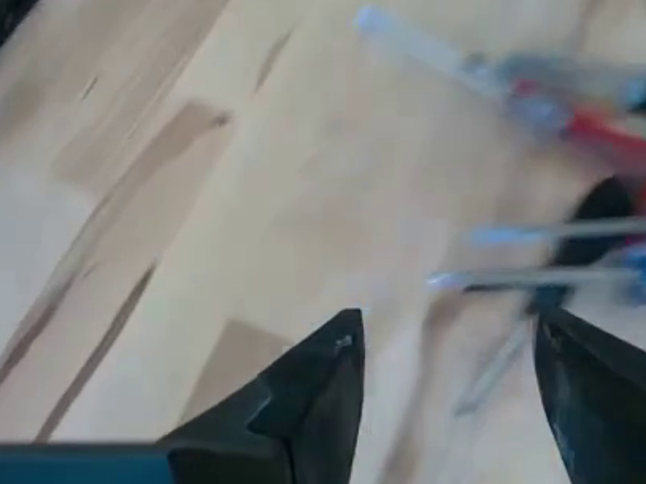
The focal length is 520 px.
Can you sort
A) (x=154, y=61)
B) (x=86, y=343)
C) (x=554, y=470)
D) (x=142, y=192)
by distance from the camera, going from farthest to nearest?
(x=154, y=61) > (x=142, y=192) > (x=86, y=343) > (x=554, y=470)

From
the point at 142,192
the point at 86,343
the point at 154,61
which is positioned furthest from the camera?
the point at 154,61

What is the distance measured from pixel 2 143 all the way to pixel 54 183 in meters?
0.037

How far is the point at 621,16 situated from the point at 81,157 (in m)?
0.345

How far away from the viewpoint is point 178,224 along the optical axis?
27.7cm

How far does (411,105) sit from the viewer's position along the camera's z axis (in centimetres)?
30.0

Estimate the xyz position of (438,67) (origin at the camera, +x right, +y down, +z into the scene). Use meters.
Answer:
(0.071, -0.107, 0.310)

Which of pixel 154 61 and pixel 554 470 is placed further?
pixel 154 61

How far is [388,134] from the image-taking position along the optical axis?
0.294 m

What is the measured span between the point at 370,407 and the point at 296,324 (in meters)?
0.054

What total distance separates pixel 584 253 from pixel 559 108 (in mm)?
87

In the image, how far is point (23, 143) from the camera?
29.5cm

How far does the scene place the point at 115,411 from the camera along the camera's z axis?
246 millimetres

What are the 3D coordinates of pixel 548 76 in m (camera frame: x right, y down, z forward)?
(0.141, -0.104, 0.306)

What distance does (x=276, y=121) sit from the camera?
11.72 inches

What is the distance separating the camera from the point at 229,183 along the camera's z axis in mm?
285

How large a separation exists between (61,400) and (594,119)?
11.97 inches

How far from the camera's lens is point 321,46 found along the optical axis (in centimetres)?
31.6

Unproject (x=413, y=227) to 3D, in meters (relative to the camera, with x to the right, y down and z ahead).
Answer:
(0.049, -0.008, 0.274)

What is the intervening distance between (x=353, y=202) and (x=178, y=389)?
12.6 cm

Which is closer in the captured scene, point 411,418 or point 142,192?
point 411,418

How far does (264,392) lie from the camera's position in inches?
2.80
